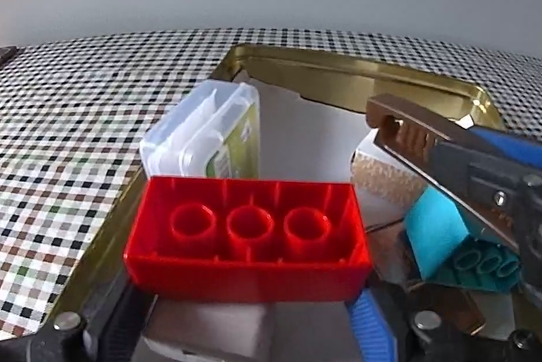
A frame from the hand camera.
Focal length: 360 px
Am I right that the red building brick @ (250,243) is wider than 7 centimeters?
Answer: No.
